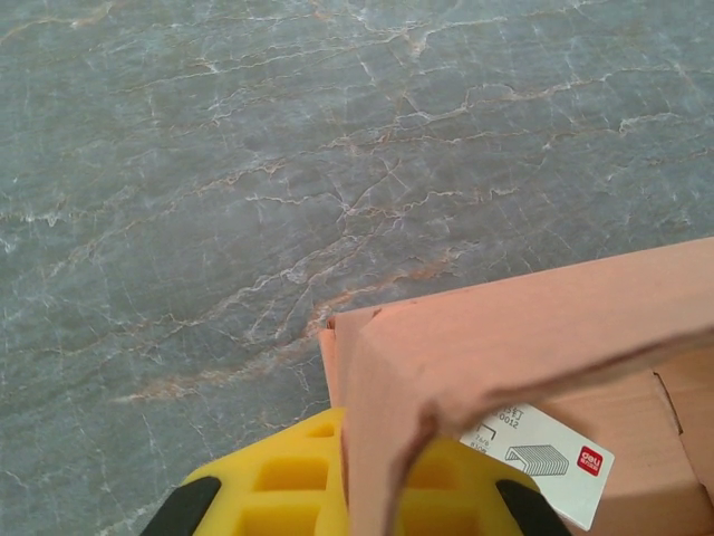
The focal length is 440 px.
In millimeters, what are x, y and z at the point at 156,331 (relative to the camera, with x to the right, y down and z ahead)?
(-97, 31, 217)

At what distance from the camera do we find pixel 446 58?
288mm

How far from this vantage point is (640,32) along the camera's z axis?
293 millimetres

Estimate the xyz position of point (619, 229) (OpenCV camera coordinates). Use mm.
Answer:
(143, -21, 232)

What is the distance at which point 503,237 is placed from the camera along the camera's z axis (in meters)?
0.23

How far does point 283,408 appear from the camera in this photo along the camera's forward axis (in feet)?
0.66

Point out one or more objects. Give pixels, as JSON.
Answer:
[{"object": "paper box", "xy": [502, 324]}]

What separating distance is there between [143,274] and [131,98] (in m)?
0.13

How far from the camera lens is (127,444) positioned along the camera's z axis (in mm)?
195

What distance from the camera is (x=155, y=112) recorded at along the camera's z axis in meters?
0.28

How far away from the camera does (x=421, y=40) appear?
296 millimetres

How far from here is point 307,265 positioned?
0.751ft

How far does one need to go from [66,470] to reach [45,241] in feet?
0.40

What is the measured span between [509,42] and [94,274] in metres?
0.29

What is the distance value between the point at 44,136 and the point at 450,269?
26.0 centimetres

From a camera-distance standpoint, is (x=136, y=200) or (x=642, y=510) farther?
(x=136, y=200)

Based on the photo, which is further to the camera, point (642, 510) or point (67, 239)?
point (67, 239)

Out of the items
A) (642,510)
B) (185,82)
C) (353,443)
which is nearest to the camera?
(353,443)
